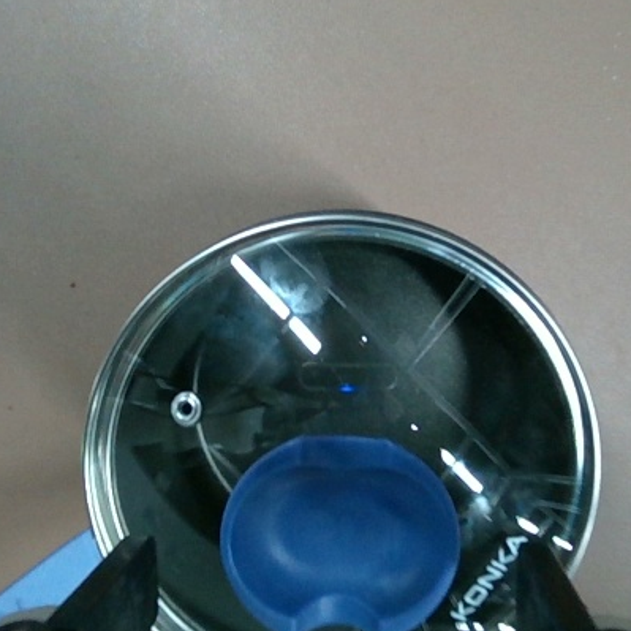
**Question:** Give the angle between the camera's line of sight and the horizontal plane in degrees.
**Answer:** 82

